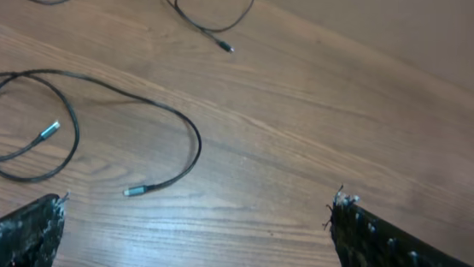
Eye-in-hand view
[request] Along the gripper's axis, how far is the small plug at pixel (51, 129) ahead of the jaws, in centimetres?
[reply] 26 cm
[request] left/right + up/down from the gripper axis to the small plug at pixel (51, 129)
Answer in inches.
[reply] left: 8 in, down: 5 in
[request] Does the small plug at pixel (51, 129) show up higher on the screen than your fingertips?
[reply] yes
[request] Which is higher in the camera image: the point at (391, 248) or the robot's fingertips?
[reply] the robot's fingertips
